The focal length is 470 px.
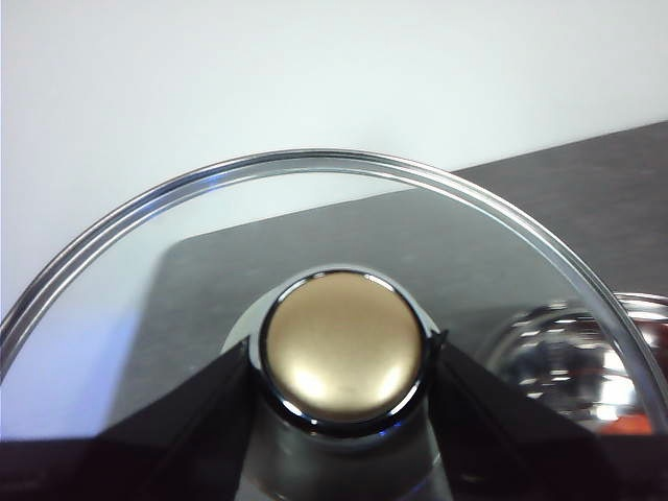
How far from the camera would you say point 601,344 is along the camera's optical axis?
0.414 meters

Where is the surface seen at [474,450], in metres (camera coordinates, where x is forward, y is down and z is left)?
(0.092, 0.039, -0.026)

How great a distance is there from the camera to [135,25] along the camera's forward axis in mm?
651

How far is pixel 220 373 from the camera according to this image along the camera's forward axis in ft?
0.340

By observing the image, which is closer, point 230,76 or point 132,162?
point 230,76

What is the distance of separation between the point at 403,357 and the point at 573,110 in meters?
0.858

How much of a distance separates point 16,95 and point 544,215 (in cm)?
79.6

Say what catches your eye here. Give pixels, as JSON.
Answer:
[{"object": "glass lid", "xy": [313, 208]}]

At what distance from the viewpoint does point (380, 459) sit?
10.9 centimetres

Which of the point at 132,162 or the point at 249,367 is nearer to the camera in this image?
the point at 249,367

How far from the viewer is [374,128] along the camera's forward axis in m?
0.793

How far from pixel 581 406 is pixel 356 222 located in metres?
0.486

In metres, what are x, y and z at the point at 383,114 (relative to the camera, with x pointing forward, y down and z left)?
(0.779, -0.225, -0.069)

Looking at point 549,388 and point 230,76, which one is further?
point 230,76

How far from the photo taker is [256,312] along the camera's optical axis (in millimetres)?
116

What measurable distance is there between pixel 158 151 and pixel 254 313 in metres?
0.719

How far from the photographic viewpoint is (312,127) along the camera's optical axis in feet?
2.541

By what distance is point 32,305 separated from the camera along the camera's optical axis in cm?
15.3
